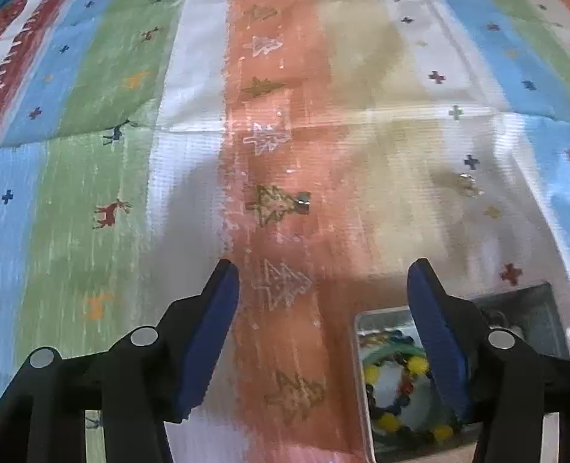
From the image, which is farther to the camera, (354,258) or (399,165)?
(399,165)

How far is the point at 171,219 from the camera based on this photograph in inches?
11.19

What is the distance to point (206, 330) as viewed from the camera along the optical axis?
3.65 inches

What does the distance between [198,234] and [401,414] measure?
0.652 feet

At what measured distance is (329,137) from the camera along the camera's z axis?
0.32 meters

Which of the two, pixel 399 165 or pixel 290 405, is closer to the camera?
pixel 290 405

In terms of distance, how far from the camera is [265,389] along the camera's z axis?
9.02 inches

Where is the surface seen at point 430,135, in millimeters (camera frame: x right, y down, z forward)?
(138, -89, 320)

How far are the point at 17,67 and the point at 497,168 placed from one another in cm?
60.6

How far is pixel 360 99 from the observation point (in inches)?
13.29

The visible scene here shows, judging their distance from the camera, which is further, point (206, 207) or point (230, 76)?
point (230, 76)

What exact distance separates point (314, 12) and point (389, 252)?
0.32 metres

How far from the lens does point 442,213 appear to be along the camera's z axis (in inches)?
11.46

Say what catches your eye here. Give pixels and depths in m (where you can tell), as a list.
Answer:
- small clear ring (466,185)
- open metal tin (526,304): 0.218 m

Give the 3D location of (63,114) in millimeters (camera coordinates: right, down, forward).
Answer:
(-243, -115, 331)

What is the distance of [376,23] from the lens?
39.2cm

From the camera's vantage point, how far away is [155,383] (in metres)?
0.07

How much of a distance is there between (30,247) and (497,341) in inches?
13.30
